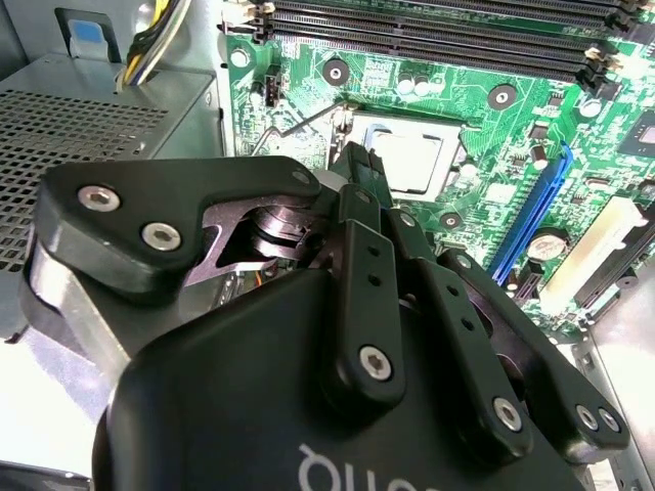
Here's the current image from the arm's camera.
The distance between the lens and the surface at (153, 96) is 7.1 inches.
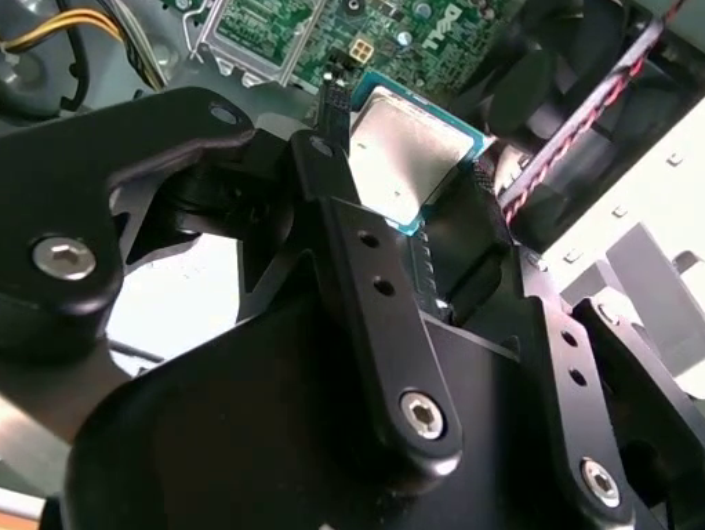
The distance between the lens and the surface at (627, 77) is 6.1 inches.
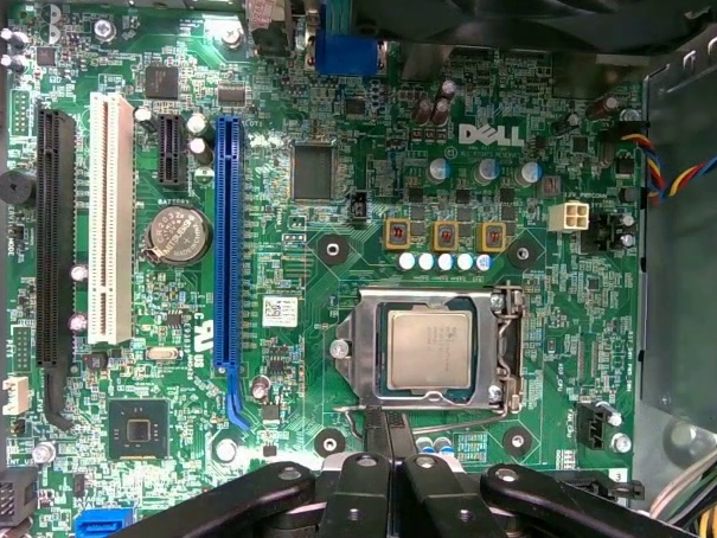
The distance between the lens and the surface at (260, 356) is 7.1 inches.
